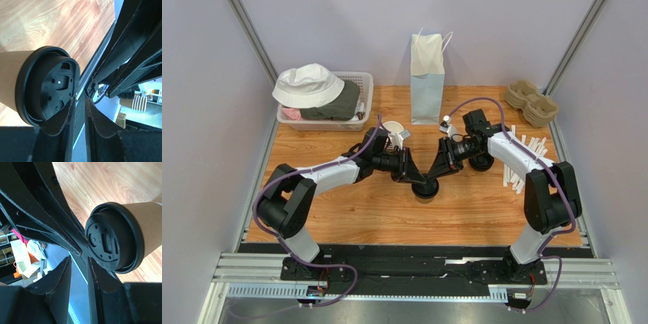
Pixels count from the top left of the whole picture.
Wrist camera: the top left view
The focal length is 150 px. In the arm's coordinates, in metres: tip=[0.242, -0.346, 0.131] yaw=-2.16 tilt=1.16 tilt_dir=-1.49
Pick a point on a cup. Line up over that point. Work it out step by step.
Cup: at (2, 77)
Where the gripper would land: (3, 83)
Gap right in the image ≈ -0.039 m
Gap up in the image ≈ 0.024 m
Image right, in the arm's axes = (cos(yaw), sin(yaw)) = (cos(-2.16), sin(-2.16)) = (-0.556, -0.831)
Image up, in the arm's axes = (-sin(yaw), cos(yaw)) = (0.831, -0.556)
Move = gap right × image right + gap up × image up = -0.039 × (-0.556, -0.831) + 0.024 × (0.831, -0.556) = (0.042, 0.019) m
New position = tip + move = (0.242, -0.346) + (0.042, 0.019) = (0.284, -0.327) m
Distance to move = √(0.042² + 0.019²) = 0.046 m
Lined up already (within 0.02 m)? 0.046 ≥ 0.02, so no
